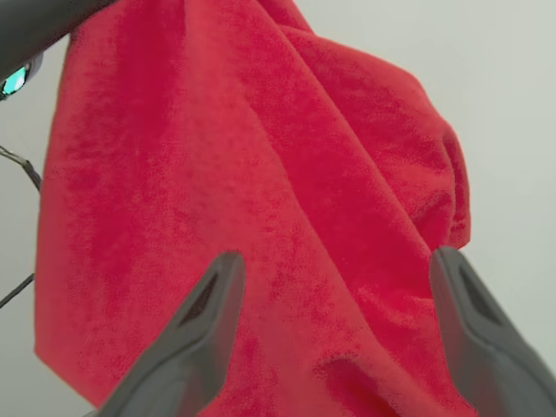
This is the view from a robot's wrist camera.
<question>Tell me if the point at (x=440, y=77) is nearer to the camera than 90 centimeters. Answer in JSON.</question>
<answer>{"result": true}</answer>
<question>What depth does the camera see the point at (x=499, y=58) at in cm? Answer in JSON.</question>
<answer>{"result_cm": 53.8}</answer>
<question>Which is nearest the camera out of the point at (x=554, y=298) and the point at (x=360, y=26)? Answer in JSON.</question>
<answer>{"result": "point at (x=554, y=298)"}</answer>
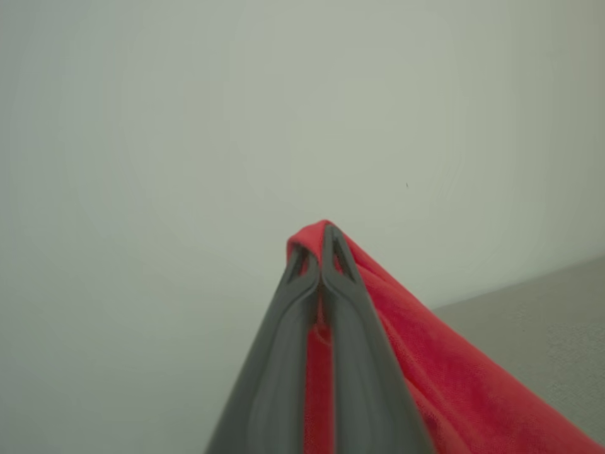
<question>Tell me if the point at (x=435, y=207) is nearer to the camera than 100 centimeters. Answer in JSON.</question>
<answer>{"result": true}</answer>
<question>What depth does the camera see the point at (x=120, y=293) at in cm? Answer in JSON.</question>
<answer>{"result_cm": 52.3}</answer>
<question>Which is nearest the camera out of the point at (x=227, y=309) and the point at (x=125, y=147)? Answer in JSON.</question>
<answer>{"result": "point at (x=125, y=147)"}</answer>
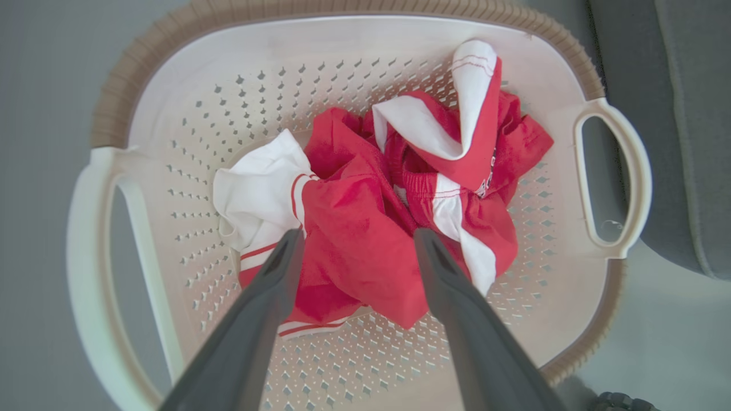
<question>Tell me if the point at (x=269, y=67) is nearer to the camera than 30 centimeters. Answer in JSON.</question>
<answer>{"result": true}</answer>
<question>What depth does the camera see the white panel at (x=257, y=182) at in cm? Answer in JSON.</question>
<answer>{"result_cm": 19.5}</answer>
<question>Which is nearest the camera out of the point at (x=57, y=337) and the point at (x=602, y=303)? Answer in JSON.</question>
<answer>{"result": "point at (x=602, y=303)"}</answer>
